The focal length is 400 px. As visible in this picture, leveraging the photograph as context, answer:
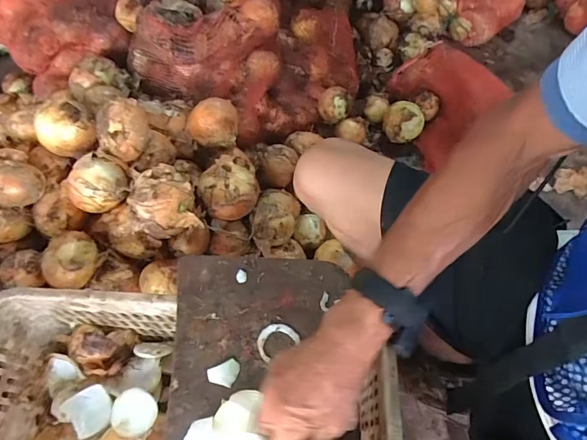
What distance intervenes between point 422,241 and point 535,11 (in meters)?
1.197

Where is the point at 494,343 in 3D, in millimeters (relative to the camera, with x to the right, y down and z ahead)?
(211, 130, 421)

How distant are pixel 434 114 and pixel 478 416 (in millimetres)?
719

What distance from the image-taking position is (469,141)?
0.332 m

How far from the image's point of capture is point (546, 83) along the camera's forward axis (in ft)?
1.024

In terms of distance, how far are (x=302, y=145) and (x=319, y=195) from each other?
0.351 metres

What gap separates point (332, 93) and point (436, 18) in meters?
0.411

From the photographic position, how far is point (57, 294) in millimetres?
512

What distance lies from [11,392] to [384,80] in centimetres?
100.2

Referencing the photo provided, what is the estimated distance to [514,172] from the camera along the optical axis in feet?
1.117

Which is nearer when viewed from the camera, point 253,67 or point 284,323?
point 284,323

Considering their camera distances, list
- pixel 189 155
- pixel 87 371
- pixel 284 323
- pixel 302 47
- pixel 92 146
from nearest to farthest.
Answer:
pixel 284 323 < pixel 87 371 < pixel 92 146 < pixel 189 155 < pixel 302 47

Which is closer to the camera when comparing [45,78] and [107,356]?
[107,356]

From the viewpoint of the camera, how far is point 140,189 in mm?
589

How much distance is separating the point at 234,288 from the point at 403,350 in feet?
0.701

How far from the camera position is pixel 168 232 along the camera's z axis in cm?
60.8

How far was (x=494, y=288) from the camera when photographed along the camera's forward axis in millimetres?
441

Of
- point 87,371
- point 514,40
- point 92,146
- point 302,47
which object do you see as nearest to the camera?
point 87,371

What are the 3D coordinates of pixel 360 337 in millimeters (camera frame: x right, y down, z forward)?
(58, 102, 348)

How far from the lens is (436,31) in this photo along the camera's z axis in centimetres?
105.8

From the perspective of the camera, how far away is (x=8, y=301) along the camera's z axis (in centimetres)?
51.2

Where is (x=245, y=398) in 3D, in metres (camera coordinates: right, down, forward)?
(-0.050, 0.185, 0.416)

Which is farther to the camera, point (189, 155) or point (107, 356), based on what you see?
point (189, 155)
